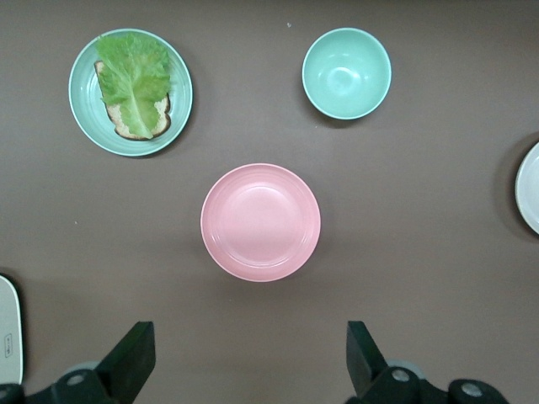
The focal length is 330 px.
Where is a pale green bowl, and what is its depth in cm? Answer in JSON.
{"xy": [347, 65], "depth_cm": 52.5}
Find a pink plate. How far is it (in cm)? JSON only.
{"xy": [261, 214], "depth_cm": 56.0}
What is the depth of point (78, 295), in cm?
57.7
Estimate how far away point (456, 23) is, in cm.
53.1
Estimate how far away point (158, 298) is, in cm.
57.8
